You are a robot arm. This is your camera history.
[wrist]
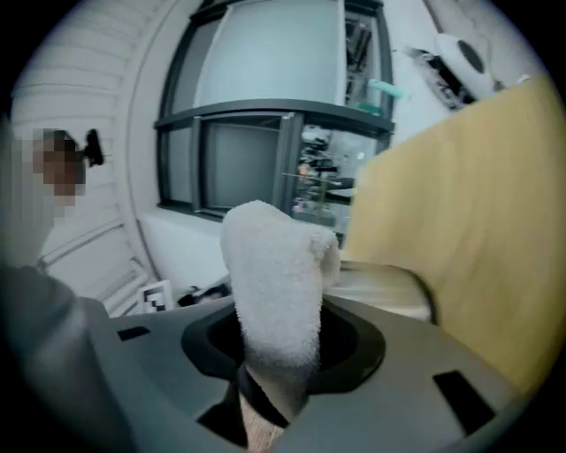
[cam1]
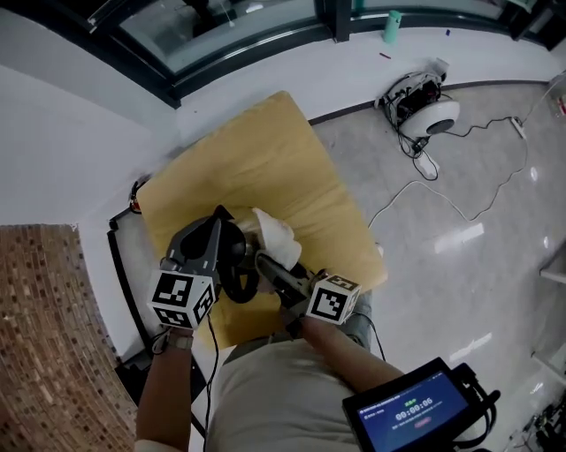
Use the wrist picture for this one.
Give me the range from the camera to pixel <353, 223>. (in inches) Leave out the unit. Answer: 16.4
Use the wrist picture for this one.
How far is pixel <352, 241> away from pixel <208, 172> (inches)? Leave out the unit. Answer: 49.6
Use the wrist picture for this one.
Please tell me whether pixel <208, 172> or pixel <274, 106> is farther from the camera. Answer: pixel <208, 172>
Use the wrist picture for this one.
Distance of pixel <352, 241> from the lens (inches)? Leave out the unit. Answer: 16.0
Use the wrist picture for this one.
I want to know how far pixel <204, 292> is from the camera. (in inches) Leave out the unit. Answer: 6.4
